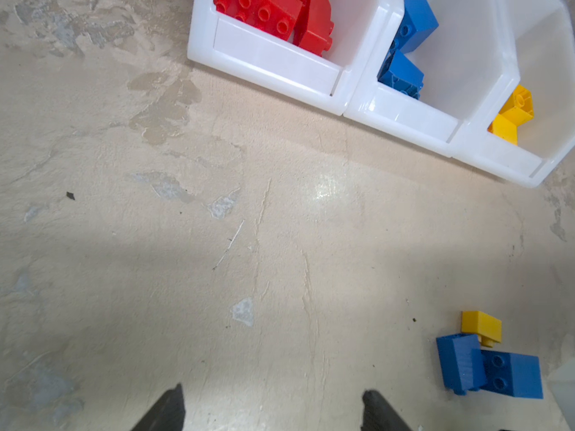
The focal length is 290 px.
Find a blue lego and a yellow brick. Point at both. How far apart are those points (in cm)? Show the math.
Blue lego: pixel (458, 347), depth ≈ 23.6 cm
Yellow brick: pixel (478, 323), depth ≈ 25.1 cm
Offset across the image ≈ 3.1 cm
Depth offset = 25.1 - 23.6 = 1.5 cm
Distance = √(offset across the image² + depth offset²) = √(3.1² + 1.5²) = 3.4 cm
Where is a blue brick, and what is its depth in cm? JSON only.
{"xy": [399, 75], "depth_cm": 27.2}
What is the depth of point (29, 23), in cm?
18.0
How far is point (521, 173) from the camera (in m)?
0.289
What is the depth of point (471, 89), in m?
0.246
